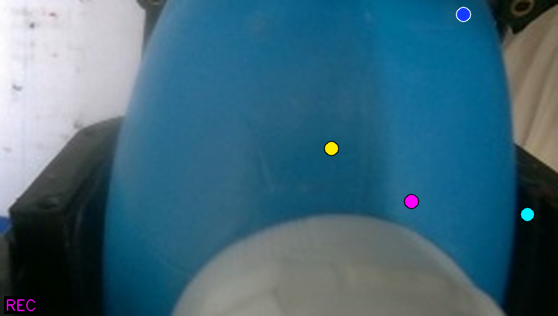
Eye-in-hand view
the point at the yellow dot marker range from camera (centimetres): 6.6
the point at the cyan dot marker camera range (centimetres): 8.3
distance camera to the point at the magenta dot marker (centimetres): 6.8
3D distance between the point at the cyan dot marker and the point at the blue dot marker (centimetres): 3.3
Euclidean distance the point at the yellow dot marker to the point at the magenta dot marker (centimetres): 1.3
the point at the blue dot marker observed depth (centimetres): 7.6
